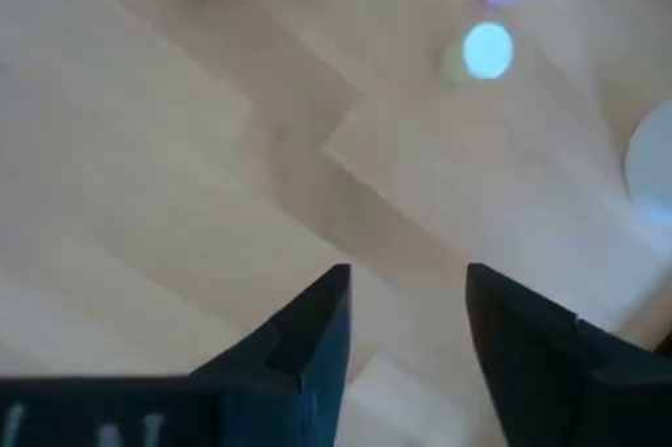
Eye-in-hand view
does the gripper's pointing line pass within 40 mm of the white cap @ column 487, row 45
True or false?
False.
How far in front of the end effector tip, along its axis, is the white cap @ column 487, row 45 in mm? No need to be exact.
Around 132 mm forward.
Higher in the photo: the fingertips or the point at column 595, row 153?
The point at column 595, row 153 is higher in the photo.
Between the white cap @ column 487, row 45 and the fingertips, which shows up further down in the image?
In the image, the fingertips appear further down.
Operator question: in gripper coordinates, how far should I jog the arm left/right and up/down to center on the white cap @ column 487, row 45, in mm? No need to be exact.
Move the gripper 46 mm right and 58 mm up.
